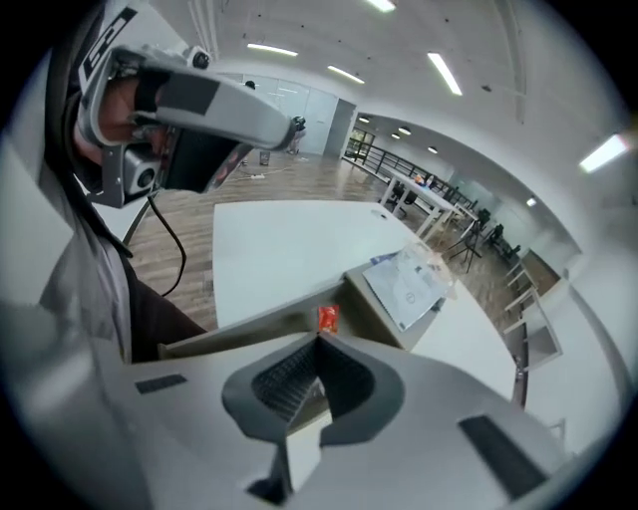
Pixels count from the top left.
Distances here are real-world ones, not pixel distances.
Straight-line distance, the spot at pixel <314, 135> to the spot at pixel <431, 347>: 6.2 meters.
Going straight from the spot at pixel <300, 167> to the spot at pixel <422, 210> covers 3.4 meters.
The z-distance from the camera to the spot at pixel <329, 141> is 4.8 meters.
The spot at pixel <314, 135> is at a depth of 4.4 meters.
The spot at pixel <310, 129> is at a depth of 4.2 meters.
